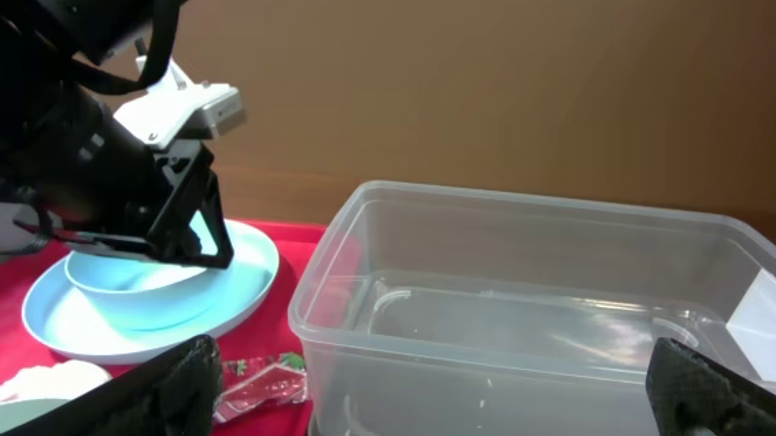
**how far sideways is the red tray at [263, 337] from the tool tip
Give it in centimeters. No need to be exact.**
Left 13 centimeters.

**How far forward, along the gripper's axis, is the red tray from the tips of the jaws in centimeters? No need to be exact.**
19 centimeters.

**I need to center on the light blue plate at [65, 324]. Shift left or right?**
Left.

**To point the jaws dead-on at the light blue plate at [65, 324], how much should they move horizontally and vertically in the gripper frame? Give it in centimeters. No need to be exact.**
Left 28 centimeters; down 15 centimeters.

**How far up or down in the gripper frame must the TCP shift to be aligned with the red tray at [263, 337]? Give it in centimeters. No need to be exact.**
Down 17 centimeters.

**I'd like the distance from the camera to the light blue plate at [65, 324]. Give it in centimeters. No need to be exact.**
33 centimeters.

